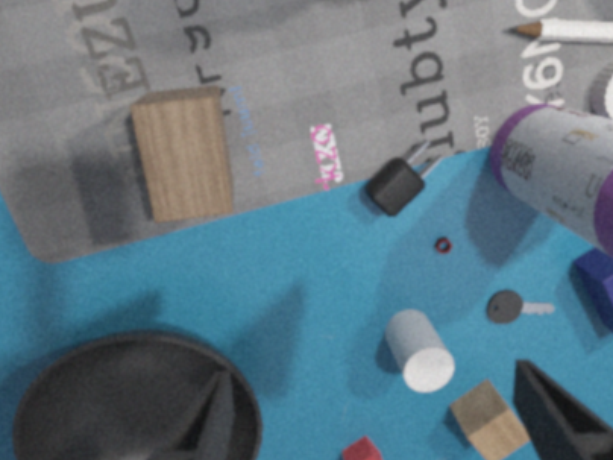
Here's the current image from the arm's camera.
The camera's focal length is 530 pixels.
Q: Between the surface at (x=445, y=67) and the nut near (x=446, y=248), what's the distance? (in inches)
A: ~4.4 inches
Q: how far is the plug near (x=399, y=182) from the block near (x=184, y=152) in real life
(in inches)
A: ~4.7 inches
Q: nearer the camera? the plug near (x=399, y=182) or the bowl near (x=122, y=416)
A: the plug
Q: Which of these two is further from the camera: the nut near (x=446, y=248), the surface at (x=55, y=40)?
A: the nut near (x=446, y=248)
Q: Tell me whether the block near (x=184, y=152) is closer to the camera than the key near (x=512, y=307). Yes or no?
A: yes
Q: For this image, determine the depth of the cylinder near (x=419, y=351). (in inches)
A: ~12.2 inches
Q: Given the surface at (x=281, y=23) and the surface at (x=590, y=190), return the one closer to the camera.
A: the surface at (x=590, y=190)
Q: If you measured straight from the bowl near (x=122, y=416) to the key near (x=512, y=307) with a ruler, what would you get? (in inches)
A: ~10.5 inches
